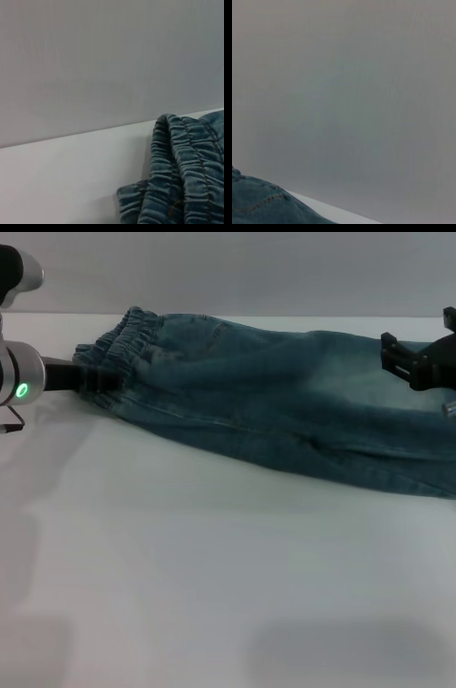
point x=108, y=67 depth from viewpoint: 25.7 centimetres
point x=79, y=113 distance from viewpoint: 28.6 centimetres
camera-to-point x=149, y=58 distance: 26.3 centimetres
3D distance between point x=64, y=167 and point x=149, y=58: 12.7 centimetres
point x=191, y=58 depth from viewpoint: 27.6 centimetres
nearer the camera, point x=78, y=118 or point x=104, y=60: Point x=104, y=60
